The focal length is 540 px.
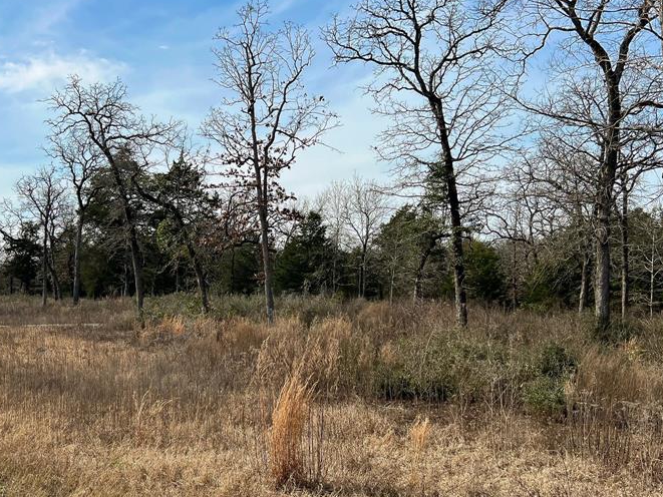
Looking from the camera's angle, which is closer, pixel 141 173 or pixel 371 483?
pixel 371 483

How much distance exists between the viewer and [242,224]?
17.8 meters

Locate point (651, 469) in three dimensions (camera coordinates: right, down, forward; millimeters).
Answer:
(3059, 2159, 5566)

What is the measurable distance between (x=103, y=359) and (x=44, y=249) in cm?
2882

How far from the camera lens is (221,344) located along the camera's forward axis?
12.8 m

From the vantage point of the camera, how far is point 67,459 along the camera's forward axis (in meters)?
5.15

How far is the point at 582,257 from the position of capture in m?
18.9

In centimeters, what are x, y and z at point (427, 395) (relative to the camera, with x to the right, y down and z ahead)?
(151, 238, 883)

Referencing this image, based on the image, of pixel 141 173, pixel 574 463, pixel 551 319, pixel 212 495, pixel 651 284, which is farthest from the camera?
pixel 651 284

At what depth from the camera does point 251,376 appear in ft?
30.7

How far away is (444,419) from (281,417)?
3418mm

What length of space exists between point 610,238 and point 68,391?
12.3 m

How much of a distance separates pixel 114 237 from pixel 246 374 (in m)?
16.7

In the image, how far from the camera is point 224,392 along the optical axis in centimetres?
836

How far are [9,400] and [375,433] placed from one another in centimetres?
559

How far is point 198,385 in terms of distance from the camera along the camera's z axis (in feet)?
28.0

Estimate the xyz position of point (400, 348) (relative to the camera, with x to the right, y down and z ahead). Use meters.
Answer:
(1.27, 1.91, 10.37)

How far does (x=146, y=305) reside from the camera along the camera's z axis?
77.8ft

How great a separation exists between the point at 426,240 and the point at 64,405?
15.7 metres

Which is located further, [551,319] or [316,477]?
[551,319]

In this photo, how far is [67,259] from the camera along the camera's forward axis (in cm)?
4629

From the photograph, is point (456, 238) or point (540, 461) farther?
point (456, 238)

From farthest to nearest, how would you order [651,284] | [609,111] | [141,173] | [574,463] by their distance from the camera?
1. [651,284]
2. [141,173]
3. [609,111]
4. [574,463]
